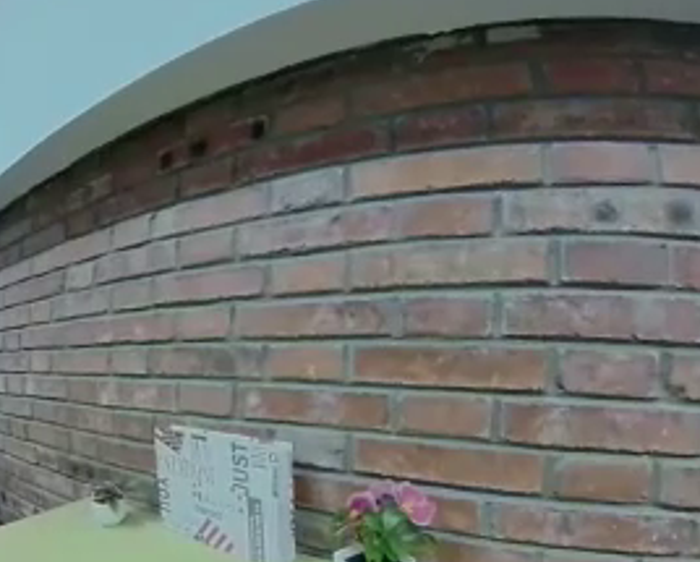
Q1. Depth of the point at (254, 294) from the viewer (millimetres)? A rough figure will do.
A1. 562

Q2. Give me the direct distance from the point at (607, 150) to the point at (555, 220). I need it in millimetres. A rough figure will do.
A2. 107

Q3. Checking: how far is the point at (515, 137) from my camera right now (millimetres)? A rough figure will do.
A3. 464

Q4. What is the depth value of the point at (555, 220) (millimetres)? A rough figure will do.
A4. 431

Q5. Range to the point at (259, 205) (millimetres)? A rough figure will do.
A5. 583

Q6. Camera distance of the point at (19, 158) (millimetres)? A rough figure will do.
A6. 667

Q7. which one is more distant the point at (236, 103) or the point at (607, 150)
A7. point at (236, 103)

